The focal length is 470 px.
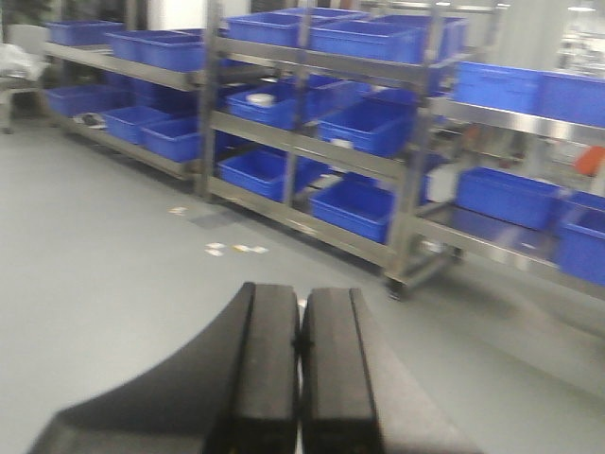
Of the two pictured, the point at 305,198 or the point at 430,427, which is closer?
the point at 430,427

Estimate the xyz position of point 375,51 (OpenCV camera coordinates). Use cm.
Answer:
(35.5, -65.1, 197.7)

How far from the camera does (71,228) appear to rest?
92.47 inches

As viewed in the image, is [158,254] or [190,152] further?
[190,152]

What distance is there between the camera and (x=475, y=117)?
1768 mm

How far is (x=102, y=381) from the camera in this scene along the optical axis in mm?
1398

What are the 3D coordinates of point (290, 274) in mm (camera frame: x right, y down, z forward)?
(-3, 317, 2165)

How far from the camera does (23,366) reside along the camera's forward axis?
1424 mm

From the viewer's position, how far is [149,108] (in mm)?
3274

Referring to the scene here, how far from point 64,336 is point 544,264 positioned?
5.484 ft

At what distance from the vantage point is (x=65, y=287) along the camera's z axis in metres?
1.865

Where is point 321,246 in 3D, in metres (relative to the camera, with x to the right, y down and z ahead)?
(0.160, 0.211, 2.455)

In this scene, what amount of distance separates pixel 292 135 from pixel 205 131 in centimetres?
61.5

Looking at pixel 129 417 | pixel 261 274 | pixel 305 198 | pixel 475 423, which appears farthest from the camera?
pixel 305 198

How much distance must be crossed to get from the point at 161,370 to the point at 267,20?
2634 millimetres

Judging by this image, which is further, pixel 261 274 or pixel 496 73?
pixel 261 274

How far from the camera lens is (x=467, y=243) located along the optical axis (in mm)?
1829

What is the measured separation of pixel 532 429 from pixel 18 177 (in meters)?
2.923

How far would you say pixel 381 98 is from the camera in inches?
94.66

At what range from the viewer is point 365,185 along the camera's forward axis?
8.021 feet

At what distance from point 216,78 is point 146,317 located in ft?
4.619

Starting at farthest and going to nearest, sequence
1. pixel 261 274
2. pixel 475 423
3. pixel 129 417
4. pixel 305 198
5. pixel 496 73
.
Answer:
pixel 305 198, pixel 261 274, pixel 496 73, pixel 475 423, pixel 129 417

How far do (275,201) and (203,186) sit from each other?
1.762 ft
